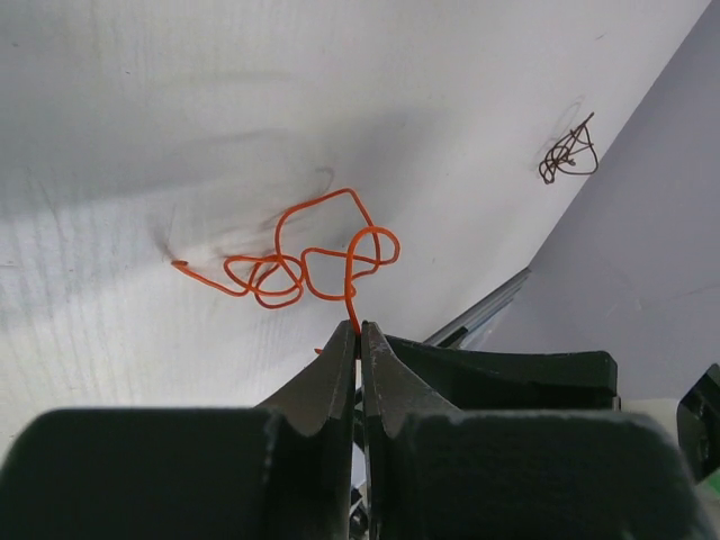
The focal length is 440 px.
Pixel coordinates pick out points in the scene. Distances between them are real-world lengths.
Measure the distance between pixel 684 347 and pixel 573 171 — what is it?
361mm

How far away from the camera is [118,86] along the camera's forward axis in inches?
4.17

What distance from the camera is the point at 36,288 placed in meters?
0.125

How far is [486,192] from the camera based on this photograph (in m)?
0.344

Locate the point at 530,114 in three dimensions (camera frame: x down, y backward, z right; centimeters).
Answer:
(-11.2, -30.2, 11.5)

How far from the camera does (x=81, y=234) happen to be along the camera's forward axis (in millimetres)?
124

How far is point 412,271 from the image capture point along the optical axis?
342 millimetres

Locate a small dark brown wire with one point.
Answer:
(568, 153)

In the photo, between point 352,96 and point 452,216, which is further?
point 452,216

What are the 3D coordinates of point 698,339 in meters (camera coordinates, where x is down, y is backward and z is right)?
(0.090, -0.636, 0.488)

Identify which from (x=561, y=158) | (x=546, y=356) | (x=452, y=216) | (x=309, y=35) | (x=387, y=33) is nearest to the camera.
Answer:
(x=309, y=35)

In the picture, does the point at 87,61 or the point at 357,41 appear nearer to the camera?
the point at 87,61

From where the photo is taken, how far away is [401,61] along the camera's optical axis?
173 mm

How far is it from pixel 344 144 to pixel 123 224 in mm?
91

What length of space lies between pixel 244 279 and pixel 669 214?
63.5 centimetres

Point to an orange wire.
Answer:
(326, 264)

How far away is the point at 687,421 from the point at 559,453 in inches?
7.95

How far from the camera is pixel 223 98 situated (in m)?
0.128

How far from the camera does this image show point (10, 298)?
0.122 meters
